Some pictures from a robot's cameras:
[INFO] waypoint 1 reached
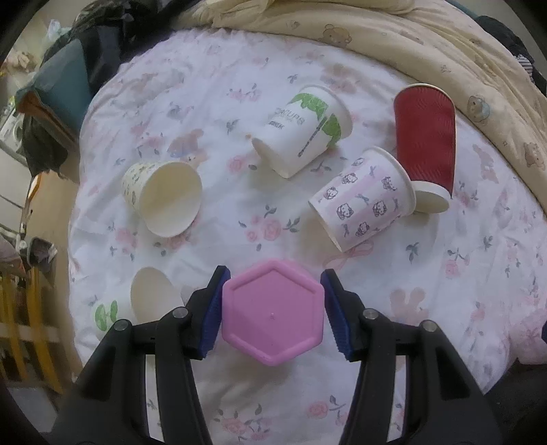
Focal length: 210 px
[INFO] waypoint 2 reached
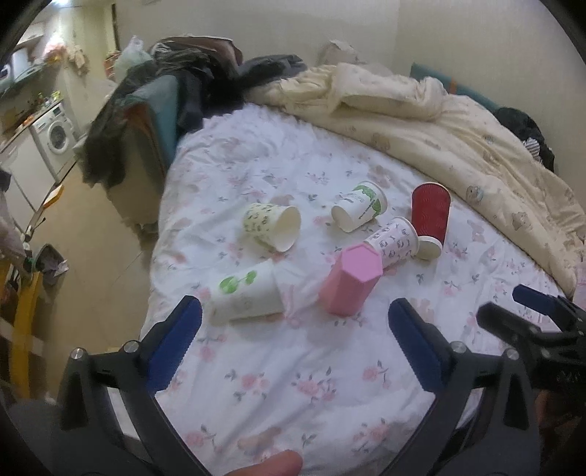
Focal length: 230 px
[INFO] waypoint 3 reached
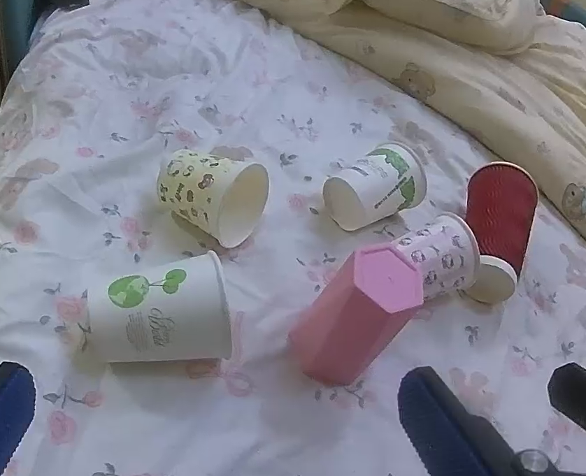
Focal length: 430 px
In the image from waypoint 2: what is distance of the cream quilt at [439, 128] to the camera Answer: About 57.8 cm.
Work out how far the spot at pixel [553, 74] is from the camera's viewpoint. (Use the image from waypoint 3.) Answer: 70.0 cm, roughly.
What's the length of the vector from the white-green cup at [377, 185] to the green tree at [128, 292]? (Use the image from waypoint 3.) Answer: Around 23.3 cm, point to point.
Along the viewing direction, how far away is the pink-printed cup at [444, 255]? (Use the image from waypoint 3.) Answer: Roughly 33.4 cm.
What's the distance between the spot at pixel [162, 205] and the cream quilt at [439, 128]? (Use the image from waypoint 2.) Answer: I get 84.6 cm.
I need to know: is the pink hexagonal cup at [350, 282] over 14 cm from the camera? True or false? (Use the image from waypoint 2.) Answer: True.
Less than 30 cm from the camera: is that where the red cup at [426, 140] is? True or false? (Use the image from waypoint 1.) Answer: True.
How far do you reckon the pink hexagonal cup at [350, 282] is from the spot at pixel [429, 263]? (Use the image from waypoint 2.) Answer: It's about 21.0 cm.
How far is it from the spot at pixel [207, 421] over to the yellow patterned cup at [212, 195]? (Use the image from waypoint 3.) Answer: Close to 15.8 cm.
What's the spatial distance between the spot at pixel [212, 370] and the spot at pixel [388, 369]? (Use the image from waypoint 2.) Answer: Roughly 21.8 cm in a straight line.
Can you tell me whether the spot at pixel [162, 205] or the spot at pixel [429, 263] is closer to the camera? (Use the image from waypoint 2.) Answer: the spot at pixel [429, 263]
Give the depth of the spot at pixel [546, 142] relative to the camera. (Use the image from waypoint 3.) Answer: The spot at pixel [546, 142] sits about 51.4 cm away.
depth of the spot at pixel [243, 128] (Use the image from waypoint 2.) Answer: It's 61.4 cm away.
